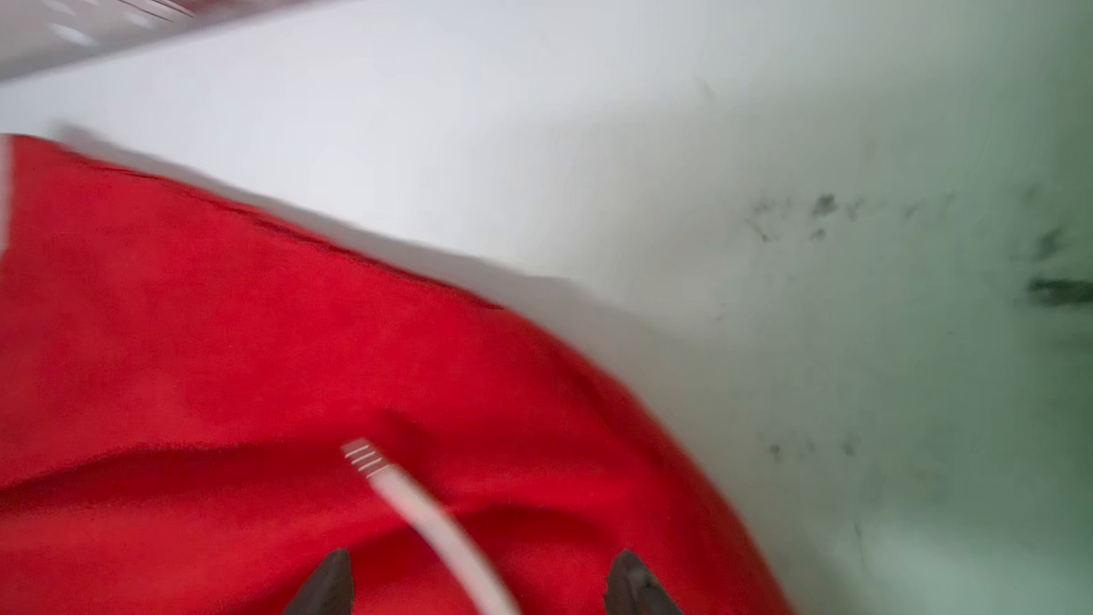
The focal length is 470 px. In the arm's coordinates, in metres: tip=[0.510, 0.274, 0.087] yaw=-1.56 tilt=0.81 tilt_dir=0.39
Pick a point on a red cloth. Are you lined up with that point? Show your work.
Red cloth: at (118, 495)
Going straight down, the gripper lands at: (550, 524)
Gap right in the image ≈ -0.193 m
Gap up in the image ≈ 0.005 m
Image right, in the arm's axes = (cos(yaw), sin(yaw)) = (cos(-1.56), sin(-1.56)) = (0.011, -1.000)
Image up, in the arm's axes = (-sin(yaw), cos(yaw)) = (1.000, 0.011)
Move = gap right × image right + gap up × image up = -0.193 × (0.011, -1.000) + 0.005 × (1.000, 0.011) = (0.003, 0.193) m
Target = tip + move = (0.510, 0.274) + (0.003, 0.193) = (0.513, 0.467) m
Distance to move = √(0.003² + 0.193²) = 0.193 m
Lined up (within 0.02 m)? 0.193 ≥ 0.02, so no
